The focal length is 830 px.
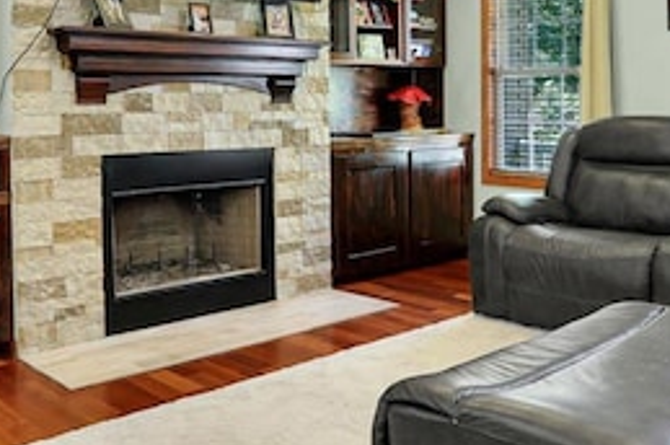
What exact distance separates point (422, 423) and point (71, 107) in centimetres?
267

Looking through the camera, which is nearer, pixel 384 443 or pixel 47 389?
pixel 384 443

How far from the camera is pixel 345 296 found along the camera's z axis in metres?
4.82

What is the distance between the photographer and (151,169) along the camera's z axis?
4.21 metres

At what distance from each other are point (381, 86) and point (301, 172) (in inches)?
56.0

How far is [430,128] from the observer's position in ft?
19.9

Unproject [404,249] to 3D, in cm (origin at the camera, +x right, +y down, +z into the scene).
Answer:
(46, 16, 539)

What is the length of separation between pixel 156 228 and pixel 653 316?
287 centimetres

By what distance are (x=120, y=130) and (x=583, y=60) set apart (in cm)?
279

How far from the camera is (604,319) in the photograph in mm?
2404

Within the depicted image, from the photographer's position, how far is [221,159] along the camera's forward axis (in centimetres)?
445

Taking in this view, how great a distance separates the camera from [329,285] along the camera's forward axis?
197 inches

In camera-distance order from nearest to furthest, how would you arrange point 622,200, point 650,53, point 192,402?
point 192,402, point 622,200, point 650,53

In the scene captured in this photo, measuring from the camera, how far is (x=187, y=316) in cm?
441

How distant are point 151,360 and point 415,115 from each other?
2677 mm

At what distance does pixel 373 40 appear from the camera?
5603 mm

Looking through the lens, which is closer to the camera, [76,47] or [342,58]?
[76,47]

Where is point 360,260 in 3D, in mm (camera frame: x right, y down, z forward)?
(171, 211, 5148)

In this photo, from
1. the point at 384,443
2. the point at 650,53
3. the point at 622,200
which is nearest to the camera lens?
the point at 384,443

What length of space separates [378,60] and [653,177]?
2189mm

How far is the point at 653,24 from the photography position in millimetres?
4753

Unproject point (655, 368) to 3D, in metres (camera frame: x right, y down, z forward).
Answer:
(0.74, 0.33, 1.91)

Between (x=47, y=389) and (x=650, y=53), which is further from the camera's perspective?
(x=650, y=53)
